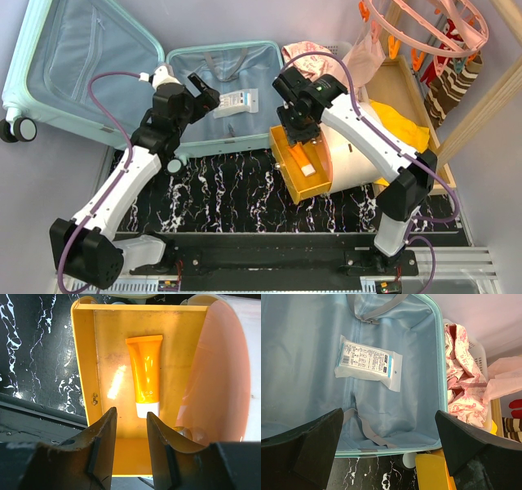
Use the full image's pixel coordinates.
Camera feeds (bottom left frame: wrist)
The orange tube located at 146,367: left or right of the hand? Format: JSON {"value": "right"}
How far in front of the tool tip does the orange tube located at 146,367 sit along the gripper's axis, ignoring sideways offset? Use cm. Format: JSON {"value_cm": 8.0}
